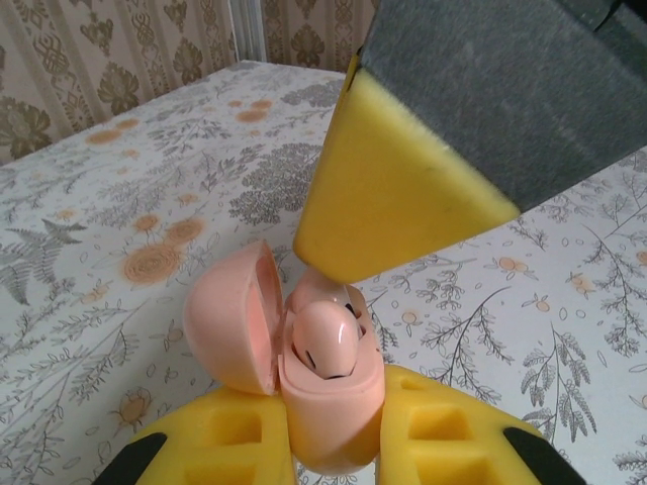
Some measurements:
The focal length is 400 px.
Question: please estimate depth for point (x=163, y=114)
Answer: 20.8 inches

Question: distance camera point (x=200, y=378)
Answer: 8.8 inches

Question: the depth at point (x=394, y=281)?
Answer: 11.0 inches

